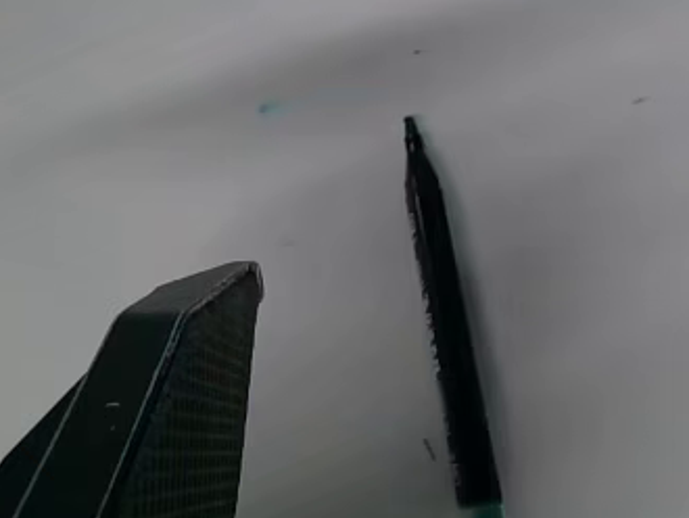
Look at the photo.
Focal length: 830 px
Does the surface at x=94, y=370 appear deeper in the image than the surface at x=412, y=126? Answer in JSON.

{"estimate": false}

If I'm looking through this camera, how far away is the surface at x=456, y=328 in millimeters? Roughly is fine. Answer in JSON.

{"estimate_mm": 200}

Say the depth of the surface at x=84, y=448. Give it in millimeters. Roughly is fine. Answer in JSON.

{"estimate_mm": 65}

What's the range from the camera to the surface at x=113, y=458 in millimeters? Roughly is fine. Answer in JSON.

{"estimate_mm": 64}

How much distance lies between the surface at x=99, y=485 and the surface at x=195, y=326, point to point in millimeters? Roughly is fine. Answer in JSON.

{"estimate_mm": 19}

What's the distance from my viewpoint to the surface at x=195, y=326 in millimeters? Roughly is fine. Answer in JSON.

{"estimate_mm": 77}

